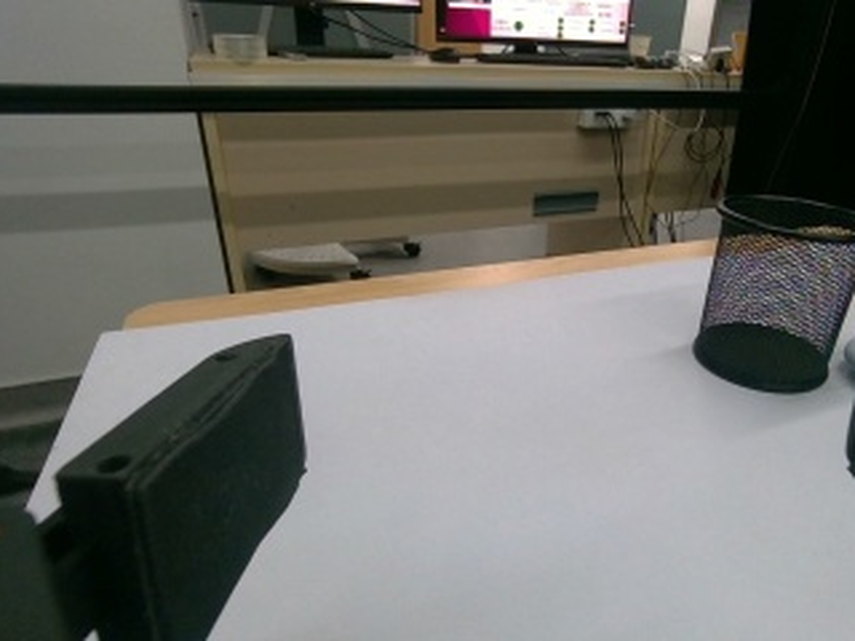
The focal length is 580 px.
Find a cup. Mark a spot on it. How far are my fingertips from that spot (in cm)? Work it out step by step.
Where the fingertips would meet: at (560, 358), depth ≈ 11.4 cm
Cup: at (794, 241), depth ≈ 30.3 cm
Ahead = object depth - fingertip depth = 30.3 - 11.4 = 18.9 cm
Right of the fingertips ≈ 13.9 cm
Down from the fingertips ≈ -4.9 cm
Straight-line distance = sqrt(ahead^2 + right^2 + down^2) = sqrt(18.9^2 + 13.9^2 + (-4.9)^2) = 24.0 cm
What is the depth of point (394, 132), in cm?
139.6
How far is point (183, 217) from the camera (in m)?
1.26
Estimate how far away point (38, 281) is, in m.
1.21
